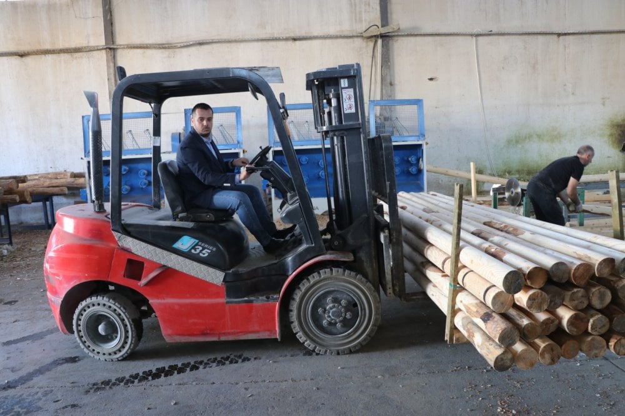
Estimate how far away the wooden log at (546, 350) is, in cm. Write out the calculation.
Edges: (538, 337), (555, 364)
Real span ~ 18.1 cm
Span in the image = sqrt((555 - 538)**2 + (364 - 337)**2) = 32 px
Focal length ~ 460 px
Depth = focal length * real span / span in the image = 460 * 18.1 / 32 = 260.2 cm
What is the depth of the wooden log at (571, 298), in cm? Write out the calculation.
Edges: (557, 286), (588, 297)
Real span ~ 18.9 cm
Span in the image = sqrt((588 - 557)**2 + (297 - 286)**2) = 33 px
Depth = focal length * real span / span in the image = 460 * 18.9 / 33 = 263.5 cm
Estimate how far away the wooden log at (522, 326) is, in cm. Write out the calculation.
Edges: (511, 307), (536, 339)
Real span ~ 23.7 cm
Span in the image = sqrt((536 - 511)**2 + (339 - 307)**2) = 41 px
Depth = focal length * real span / span in the image = 460 * 23.7 / 41 = 265.9 cm
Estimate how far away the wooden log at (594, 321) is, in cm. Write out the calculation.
Edges: (581, 311), (607, 330)
Real span ~ 19.2 cm
Span in the image = sqrt((607 - 581)**2 + (330 - 311)**2) = 32 px
Depth = focal length * real span / span in the image = 460 * 19.2 / 32 = 276.0 cm
